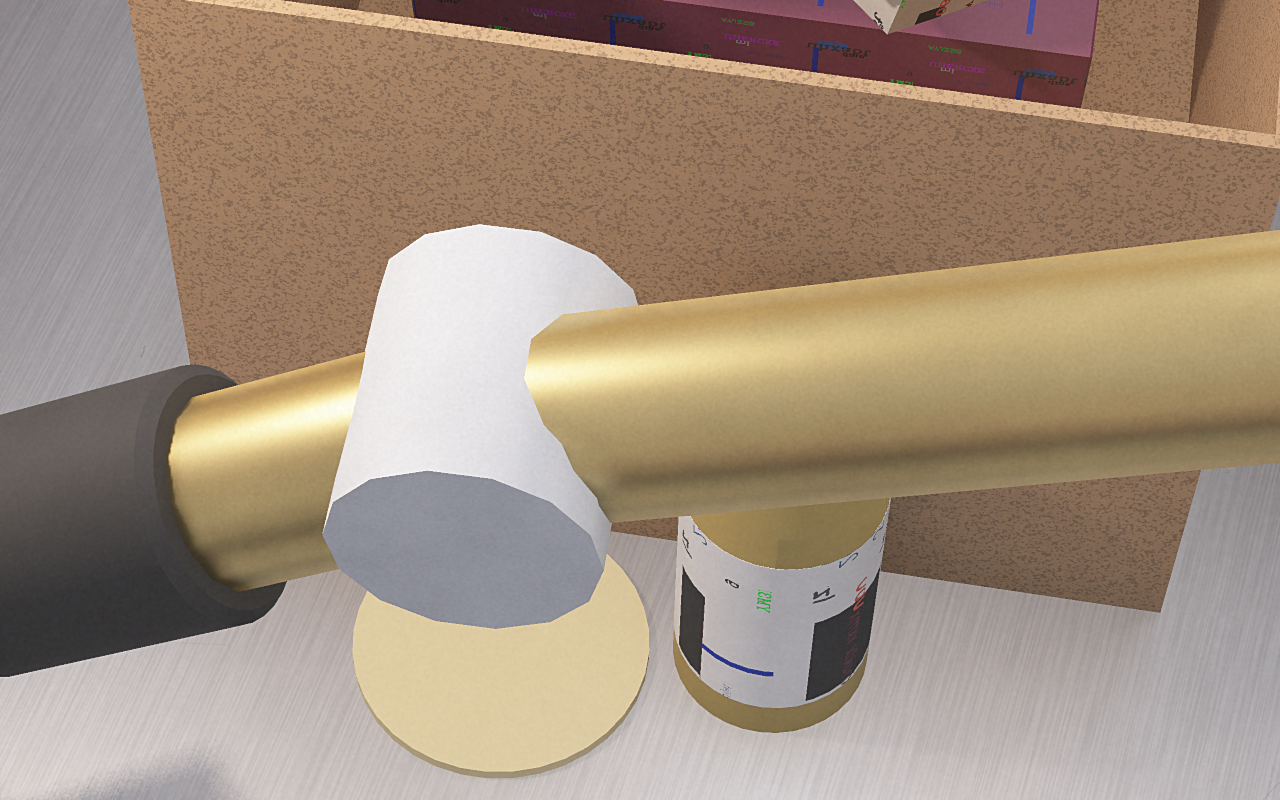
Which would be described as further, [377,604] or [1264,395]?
[377,604]

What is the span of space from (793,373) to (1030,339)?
1.95 inches

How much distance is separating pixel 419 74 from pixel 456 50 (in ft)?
0.050

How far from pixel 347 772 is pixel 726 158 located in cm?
23.0

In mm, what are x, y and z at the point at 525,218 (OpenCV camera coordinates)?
(-31, -50, 857)

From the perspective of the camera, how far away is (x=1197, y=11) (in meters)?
1.104

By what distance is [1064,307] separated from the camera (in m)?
0.615

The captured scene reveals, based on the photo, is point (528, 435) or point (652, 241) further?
point (652, 241)

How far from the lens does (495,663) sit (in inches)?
37.16

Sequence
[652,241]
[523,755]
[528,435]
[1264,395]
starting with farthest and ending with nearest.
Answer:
[523,755] > [652,241] > [528,435] > [1264,395]

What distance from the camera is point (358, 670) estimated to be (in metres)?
0.942

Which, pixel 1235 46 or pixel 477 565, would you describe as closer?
pixel 477 565

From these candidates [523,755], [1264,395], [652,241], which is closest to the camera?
[1264,395]

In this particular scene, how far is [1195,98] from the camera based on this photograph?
3.475ft

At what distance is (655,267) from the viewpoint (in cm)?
86.5

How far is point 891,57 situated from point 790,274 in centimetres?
19.6

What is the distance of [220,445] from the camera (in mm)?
690

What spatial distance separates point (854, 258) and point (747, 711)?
0.156m

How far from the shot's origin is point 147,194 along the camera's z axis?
105.3 cm

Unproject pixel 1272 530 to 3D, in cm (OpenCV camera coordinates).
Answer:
(19.8, 4.1, 98.1)

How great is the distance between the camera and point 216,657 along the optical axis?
3.111 feet

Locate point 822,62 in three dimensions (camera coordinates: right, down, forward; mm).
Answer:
(61, -112, 1043)

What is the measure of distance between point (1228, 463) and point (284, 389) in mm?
208
